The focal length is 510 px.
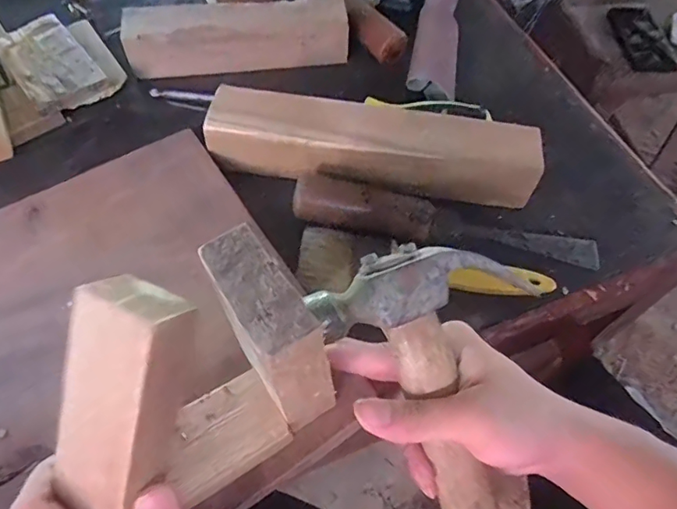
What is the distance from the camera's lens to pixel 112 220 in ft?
1.18

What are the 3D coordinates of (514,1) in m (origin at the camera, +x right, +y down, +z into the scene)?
(0.391, -0.561, 1.138)

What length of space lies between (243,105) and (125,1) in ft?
0.85

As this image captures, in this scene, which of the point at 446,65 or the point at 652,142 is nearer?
the point at 446,65

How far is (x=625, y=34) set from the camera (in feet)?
3.06

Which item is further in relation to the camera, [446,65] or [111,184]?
[446,65]

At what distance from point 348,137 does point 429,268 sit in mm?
152

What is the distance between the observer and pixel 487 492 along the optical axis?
10.90 inches

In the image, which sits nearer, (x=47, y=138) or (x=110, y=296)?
(x=110, y=296)

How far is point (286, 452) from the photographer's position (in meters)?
0.28

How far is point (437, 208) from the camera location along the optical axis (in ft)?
1.25

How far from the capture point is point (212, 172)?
0.38m

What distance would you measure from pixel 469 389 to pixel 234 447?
0.410 feet

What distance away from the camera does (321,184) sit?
0.36 m

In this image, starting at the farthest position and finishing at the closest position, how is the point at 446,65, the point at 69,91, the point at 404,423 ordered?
the point at 446,65 > the point at 69,91 > the point at 404,423

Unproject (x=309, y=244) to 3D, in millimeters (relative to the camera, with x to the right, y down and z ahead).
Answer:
(-21, -7, 361)

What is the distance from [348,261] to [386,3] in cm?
29.9

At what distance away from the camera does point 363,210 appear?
0.36 metres

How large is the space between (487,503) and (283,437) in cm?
11.7

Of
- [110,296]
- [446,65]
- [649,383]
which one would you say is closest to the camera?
[110,296]

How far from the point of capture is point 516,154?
0.36m

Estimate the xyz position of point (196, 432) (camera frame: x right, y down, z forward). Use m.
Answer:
(-0.074, 0.092, 0.266)

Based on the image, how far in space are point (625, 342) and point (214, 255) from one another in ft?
3.78
